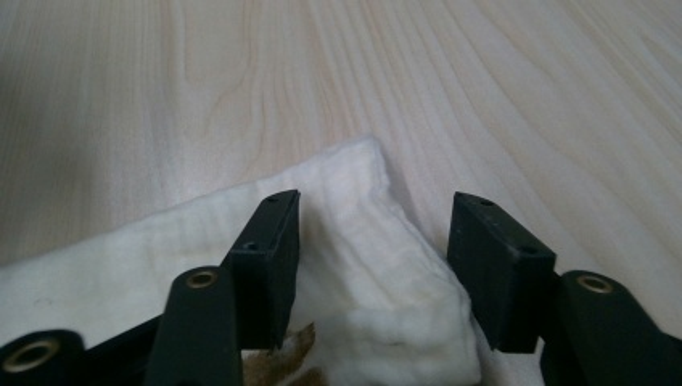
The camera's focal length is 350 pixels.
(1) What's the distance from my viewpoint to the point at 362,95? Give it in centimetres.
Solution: 14.3 cm.
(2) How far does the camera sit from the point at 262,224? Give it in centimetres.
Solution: 7.8 cm.
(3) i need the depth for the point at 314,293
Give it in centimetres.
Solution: 8.8 cm.
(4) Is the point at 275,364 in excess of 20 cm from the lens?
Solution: Nope.
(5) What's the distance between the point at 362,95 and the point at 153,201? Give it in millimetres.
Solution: 89 mm.
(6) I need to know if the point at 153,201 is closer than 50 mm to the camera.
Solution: Nope.
